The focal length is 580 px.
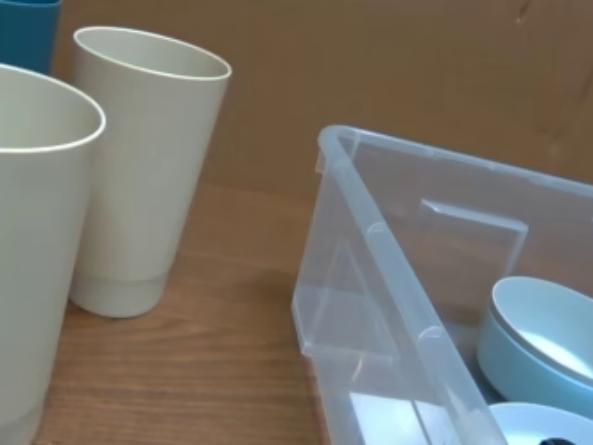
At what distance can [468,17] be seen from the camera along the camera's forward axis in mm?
576

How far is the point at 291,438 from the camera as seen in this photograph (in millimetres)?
327

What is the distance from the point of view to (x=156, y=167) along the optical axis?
32.2 cm

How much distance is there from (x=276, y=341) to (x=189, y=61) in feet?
0.637

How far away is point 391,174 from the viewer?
0.428 meters

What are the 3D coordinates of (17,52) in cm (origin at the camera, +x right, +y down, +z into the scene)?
(-17.3, -10.5, 35.1)

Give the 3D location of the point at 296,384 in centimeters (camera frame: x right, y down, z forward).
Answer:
(0.0, 10.4, 36.9)

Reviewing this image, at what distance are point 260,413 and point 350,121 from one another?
35.5cm

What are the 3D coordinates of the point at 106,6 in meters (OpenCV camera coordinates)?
(-0.175, -0.198, 0.532)

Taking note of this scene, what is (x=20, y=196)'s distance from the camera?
0.611 feet

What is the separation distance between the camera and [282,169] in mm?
624

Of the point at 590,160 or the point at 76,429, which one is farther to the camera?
the point at 590,160

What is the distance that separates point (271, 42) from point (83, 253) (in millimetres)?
306

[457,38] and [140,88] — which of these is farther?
[457,38]

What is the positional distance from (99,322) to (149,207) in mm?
88

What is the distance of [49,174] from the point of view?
19.1 centimetres

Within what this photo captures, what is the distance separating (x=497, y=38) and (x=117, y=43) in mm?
392

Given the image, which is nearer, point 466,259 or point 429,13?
point 466,259

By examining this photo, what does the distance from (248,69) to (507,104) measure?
26.9 cm

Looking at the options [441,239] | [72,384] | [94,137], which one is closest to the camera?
[94,137]

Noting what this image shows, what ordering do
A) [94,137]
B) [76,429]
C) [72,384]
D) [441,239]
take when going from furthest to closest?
1. [441,239]
2. [72,384]
3. [76,429]
4. [94,137]

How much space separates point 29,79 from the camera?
23.8cm

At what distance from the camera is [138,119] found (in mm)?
302
